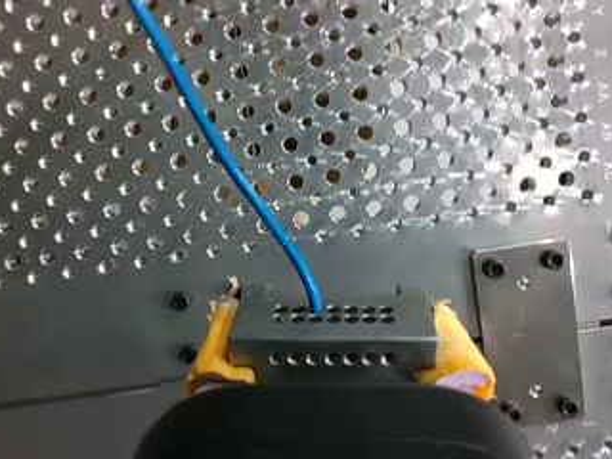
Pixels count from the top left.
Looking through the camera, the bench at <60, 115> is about 31 centimeters away.
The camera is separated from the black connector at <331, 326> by 12 centimeters.
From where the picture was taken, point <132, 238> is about 32 centimeters away.
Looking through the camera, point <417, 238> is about 31 centimeters away.
